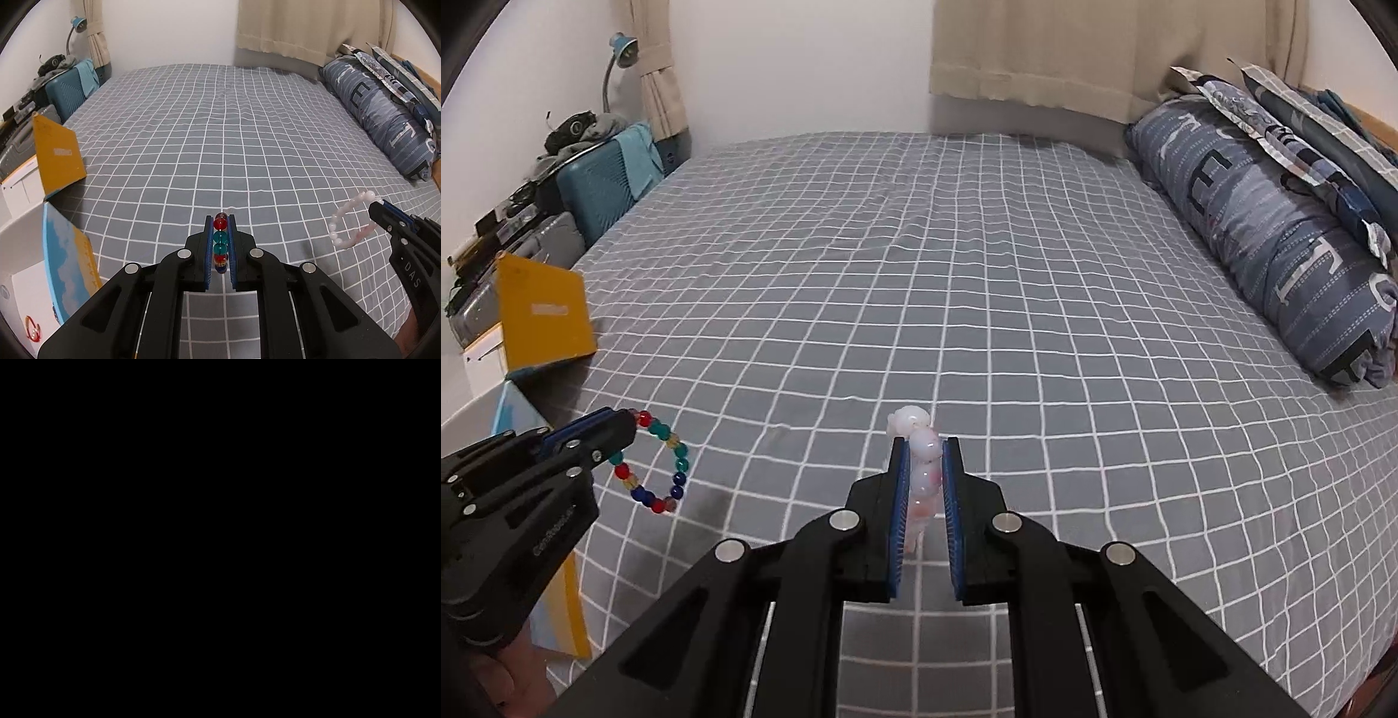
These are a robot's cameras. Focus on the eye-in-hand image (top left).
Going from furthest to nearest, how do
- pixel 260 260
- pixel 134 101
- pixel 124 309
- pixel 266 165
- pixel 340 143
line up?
pixel 134 101 → pixel 340 143 → pixel 266 165 → pixel 260 260 → pixel 124 309

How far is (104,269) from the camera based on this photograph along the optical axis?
19.5 cm

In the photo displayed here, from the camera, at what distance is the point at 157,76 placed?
29.43 inches

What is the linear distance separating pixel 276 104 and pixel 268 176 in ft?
1.452

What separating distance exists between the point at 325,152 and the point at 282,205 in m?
0.282

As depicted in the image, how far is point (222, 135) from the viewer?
0.456 metres

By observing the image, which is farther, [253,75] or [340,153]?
[253,75]

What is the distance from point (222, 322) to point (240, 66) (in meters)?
1.130

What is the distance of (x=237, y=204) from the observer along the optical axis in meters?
0.302

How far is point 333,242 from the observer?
0.777 ft

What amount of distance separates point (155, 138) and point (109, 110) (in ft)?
1.213

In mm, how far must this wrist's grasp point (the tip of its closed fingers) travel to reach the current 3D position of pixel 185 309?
152

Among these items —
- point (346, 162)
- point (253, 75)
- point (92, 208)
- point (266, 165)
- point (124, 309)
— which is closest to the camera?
point (124, 309)

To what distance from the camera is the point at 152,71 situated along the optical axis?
0.791 m

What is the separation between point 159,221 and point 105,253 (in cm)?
11.3

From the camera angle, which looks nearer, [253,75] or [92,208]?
[92,208]

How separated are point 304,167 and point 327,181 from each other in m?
0.068

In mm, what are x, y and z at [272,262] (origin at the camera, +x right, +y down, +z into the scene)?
(23, 35, 65)

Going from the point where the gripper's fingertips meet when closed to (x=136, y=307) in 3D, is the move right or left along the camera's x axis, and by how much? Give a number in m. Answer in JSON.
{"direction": "left", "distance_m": 0.032}

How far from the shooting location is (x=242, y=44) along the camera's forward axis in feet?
2.265

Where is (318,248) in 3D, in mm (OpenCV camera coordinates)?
(170, 115, 238)

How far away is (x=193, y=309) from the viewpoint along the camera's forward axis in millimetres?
178

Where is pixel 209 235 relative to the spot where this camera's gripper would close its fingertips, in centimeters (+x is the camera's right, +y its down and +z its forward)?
(-0.5, -0.4, -3.8)

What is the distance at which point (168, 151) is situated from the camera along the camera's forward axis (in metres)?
0.397

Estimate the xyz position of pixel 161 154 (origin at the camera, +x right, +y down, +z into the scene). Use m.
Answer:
(-0.137, -0.064, 0.386)

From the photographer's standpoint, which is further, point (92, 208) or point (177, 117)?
point (177, 117)

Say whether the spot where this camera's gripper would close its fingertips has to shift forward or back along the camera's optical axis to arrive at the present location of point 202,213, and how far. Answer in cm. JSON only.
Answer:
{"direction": "forward", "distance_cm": 15.3}
